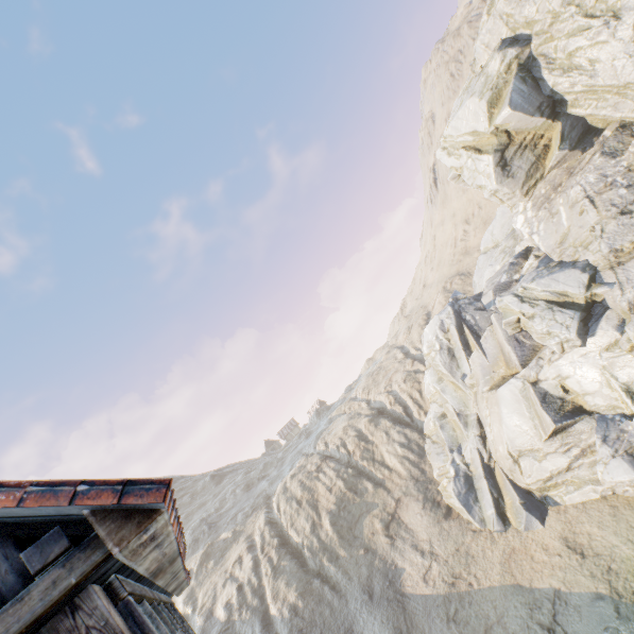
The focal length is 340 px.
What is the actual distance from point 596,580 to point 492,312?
51.7 feet

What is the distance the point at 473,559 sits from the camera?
1911 cm

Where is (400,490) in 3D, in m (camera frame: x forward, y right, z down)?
(28.00, 7.05, 14.47)

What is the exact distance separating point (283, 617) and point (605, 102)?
127 ft

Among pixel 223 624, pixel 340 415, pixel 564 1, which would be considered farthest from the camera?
pixel 340 415

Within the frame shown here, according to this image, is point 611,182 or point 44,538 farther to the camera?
point 611,182

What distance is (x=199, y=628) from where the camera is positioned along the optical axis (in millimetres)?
29149

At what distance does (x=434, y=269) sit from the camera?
200 ft

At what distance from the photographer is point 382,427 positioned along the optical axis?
3604cm

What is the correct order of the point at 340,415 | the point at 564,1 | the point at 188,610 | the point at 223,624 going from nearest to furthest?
the point at 564,1
the point at 223,624
the point at 188,610
the point at 340,415

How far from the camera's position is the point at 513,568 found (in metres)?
16.9

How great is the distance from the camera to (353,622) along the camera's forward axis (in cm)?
2118

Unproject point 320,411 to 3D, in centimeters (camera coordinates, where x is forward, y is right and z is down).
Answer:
(7406, 84, 2078)

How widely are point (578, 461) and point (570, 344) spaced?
6.13m

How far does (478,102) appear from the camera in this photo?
76.3ft

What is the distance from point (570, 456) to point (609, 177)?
15467 millimetres

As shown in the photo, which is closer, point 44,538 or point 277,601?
point 44,538

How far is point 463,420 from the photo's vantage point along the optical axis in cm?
2567

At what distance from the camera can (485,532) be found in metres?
19.7

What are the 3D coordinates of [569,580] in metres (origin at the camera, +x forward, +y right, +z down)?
(14.50, 11.09, 11.55)

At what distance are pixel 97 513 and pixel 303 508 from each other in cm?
3806

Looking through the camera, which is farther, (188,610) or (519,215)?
(188,610)

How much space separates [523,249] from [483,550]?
20.0 meters
